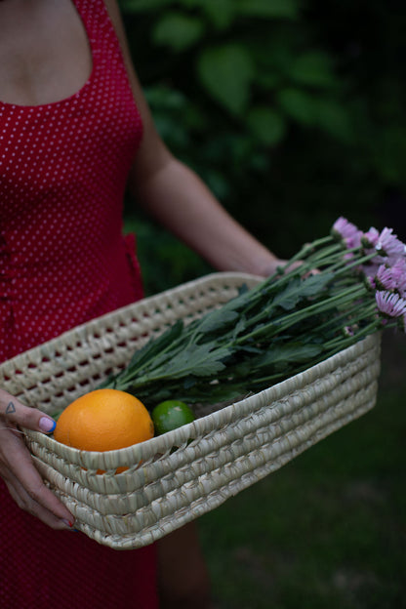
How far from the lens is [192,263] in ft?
10.5

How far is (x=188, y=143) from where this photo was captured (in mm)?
3357

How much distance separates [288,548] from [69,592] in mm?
1436

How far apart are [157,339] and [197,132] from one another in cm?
259

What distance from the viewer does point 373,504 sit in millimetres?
2676

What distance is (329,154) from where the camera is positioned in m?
4.51

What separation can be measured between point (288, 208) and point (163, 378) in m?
3.34

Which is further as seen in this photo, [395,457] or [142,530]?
[395,457]

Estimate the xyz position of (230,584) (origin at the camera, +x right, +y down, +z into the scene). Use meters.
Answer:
(0.11, 1.09, 2.34)

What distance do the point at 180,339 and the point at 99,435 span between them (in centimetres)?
33

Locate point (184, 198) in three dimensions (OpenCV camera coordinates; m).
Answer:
(-0.05, -0.27, 1.54)

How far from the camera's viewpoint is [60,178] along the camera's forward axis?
1194mm

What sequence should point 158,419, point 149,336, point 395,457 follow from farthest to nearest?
point 395,457, point 149,336, point 158,419

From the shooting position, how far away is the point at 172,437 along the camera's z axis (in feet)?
2.81

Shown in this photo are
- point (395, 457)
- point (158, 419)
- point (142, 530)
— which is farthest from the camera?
point (395, 457)

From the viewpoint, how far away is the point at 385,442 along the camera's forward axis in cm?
309

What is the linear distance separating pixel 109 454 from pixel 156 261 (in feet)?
7.92

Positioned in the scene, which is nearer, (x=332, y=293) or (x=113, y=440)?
(x=113, y=440)

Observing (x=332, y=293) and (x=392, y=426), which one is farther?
(x=392, y=426)

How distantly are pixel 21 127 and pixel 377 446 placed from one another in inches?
99.8

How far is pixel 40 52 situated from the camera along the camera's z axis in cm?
122

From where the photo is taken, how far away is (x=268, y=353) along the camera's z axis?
117cm

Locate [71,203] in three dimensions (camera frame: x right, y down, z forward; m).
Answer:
(-0.27, -0.21, 1.25)
